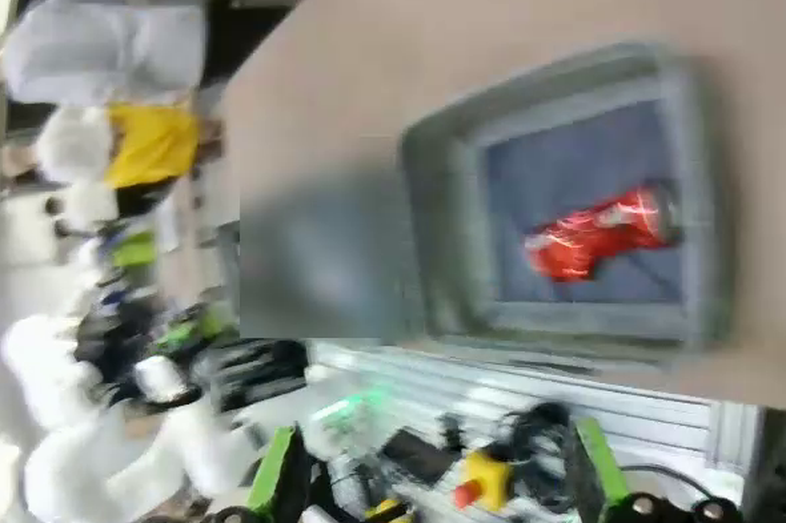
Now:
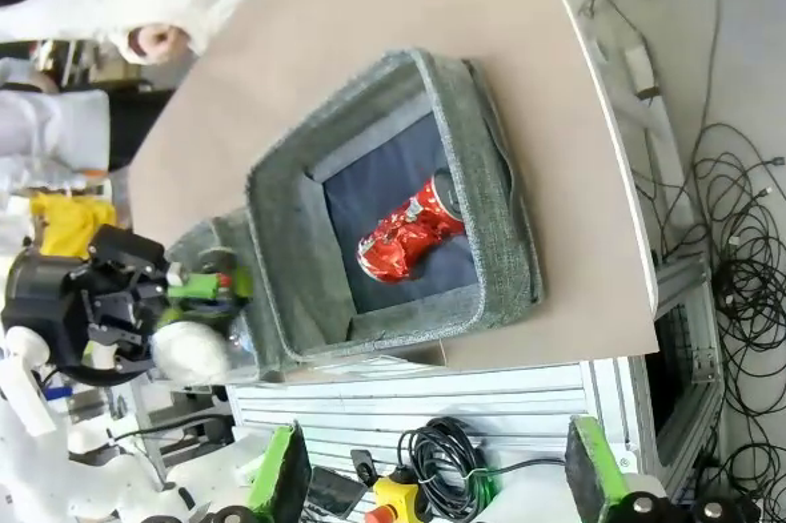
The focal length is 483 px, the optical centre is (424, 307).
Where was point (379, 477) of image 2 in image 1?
[471, 446]
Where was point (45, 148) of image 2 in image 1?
[132, 62]
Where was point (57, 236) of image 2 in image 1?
[134, 147]
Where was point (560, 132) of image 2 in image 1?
[776, 169]
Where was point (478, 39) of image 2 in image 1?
[695, 38]
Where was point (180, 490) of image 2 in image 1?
[251, 429]
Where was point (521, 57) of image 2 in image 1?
[744, 74]
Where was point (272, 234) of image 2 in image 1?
[418, 201]
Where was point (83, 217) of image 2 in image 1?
[162, 129]
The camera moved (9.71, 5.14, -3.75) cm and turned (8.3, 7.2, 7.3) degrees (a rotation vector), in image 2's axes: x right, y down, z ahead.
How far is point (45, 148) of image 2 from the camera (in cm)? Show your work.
Match in image 1: (132, 62)
Lens distortion: too large to triangulate
Estimated depth ≈ 103.7 cm
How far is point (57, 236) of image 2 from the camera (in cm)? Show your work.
Match in image 1: (134, 147)
Lens distortion: too large to triangulate
Estimated depth ≈ 208.1 cm
